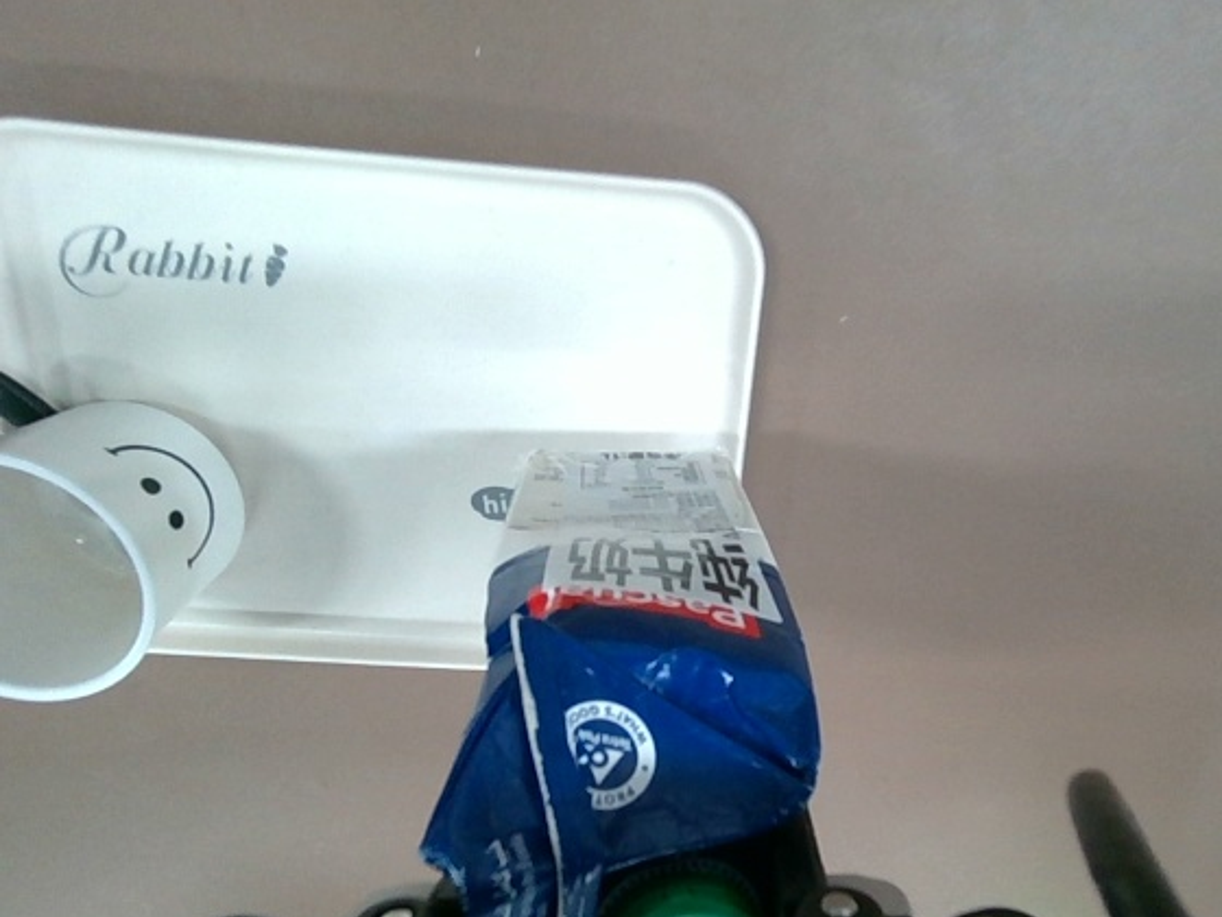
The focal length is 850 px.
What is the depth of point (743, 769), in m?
0.146
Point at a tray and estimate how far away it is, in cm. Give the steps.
Pixel: (380, 326)
Opposite edges: (20, 379), (743, 447)
Size in the image = √((743 - 20)² + (447 - 379)²) = 726 px
Real size ≈ 29.8 cm
Depth = focal length · real size / size in the image = 850 · 29.8 / 726 = 34.9 cm
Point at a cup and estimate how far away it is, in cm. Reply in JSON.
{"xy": [118, 498], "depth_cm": 28.8}
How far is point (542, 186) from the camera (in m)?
0.327
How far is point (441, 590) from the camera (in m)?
0.388
